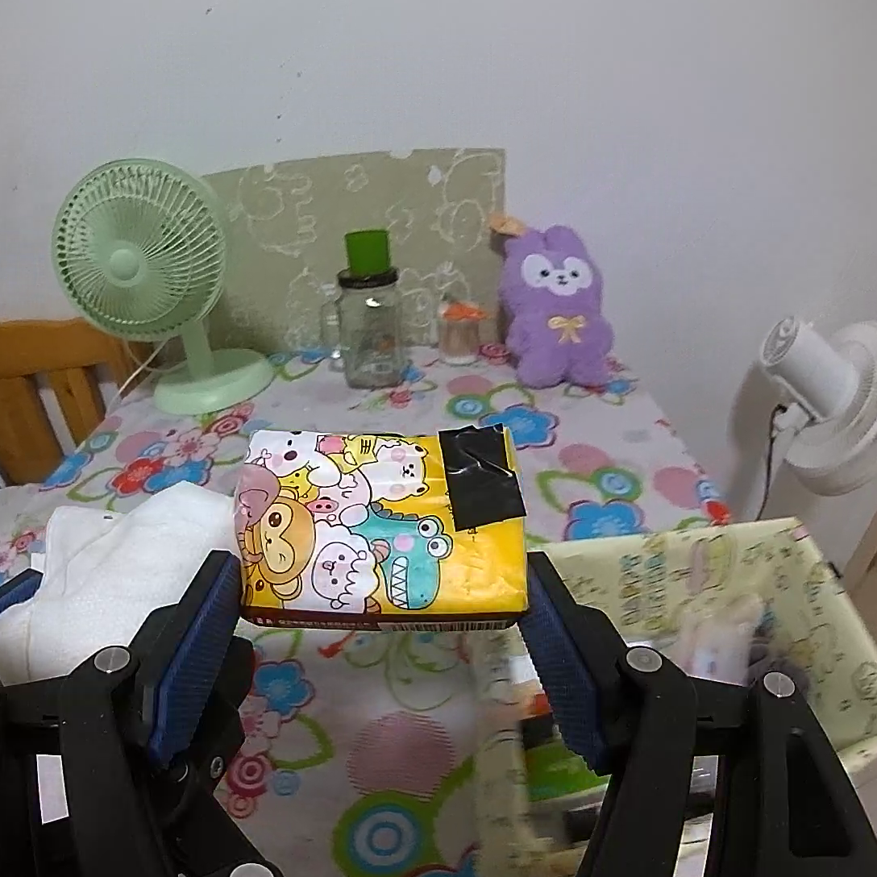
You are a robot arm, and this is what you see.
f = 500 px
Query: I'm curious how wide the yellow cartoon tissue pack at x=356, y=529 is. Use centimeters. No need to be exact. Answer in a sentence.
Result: The real width of the yellow cartoon tissue pack at x=356, y=529 is roughly 7 cm.
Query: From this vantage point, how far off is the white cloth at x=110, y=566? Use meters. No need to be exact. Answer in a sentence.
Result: From the viewpoint of this photo, the white cloth at x=110, y=566 is 0.11 m away.
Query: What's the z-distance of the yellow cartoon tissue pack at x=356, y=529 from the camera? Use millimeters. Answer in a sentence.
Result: The yellow cartoon tissue pack at x=356, y=529 is at a depth of 115 mm.
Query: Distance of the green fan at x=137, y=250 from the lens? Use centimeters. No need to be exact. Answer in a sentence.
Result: Looking through the camera, the green fan at x=137, y=250 is about 44 cm away.
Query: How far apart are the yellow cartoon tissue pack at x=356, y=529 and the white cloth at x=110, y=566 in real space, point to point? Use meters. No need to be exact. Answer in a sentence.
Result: As the crow flies, the yellow cartoon tissue pack at x=356, y=529 to the white cloth at x=110, y=566 is 0.06 m.
